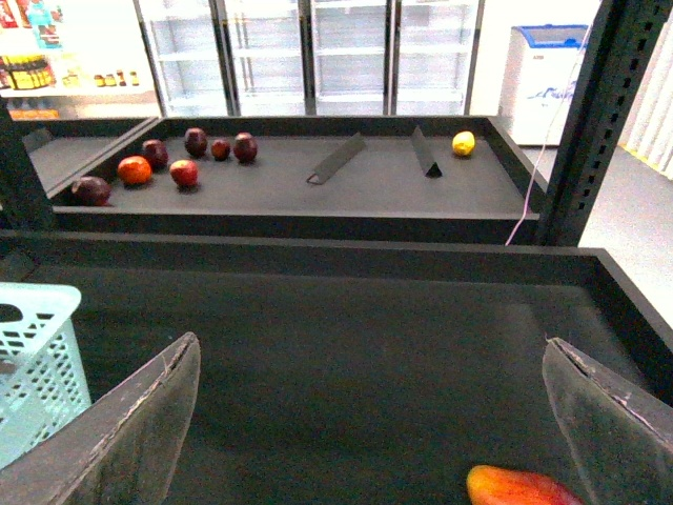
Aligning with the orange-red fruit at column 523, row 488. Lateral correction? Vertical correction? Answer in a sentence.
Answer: The alignment correction needed for the orange-red fruit at column 523, row 488 in the tool frame is 7.3 inches to the right and 13.9 inches down.
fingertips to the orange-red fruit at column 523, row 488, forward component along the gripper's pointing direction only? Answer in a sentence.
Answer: Counting only the direction the gripper points, the orange-red fruit at column 523, row 488 is ahead of the jaw tips by 7.0 inches.
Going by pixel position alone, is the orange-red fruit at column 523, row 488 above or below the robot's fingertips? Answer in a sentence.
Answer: In the picture, the orange-red fruit at column 523, row 488 is below the robot's fingertips.
